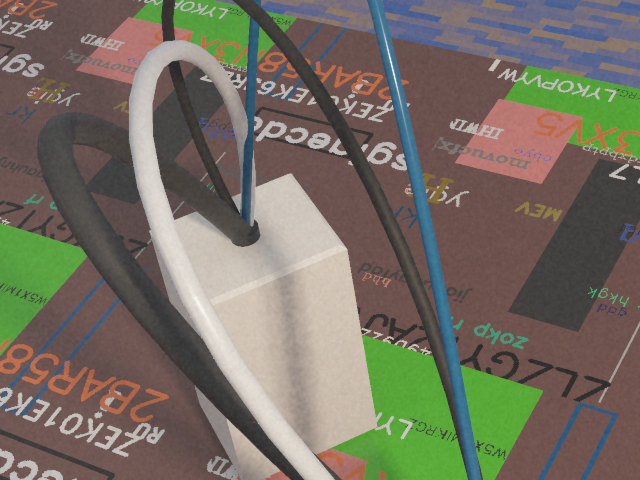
From the camera's viewpoint, the farther of the point at x=299, y=224 and the point at x=57, y=253 is the point at x=57, y=253.
Between the point at x=63, y=17 and the point at x=289, y=194, the one that comes first in depth is the point at x=289, y=194.
The range from the camera to the point at x=2, y=208 is 85 cm.
From the camera's viewpoint, the closer of the point at x=331, y=399 and the point at x=301, y=41 is the point at x=331, y=399.
In the real scene, the point at x=57, y=253 and the point at x=289, y=194 are separated by 22 cm, point to point.
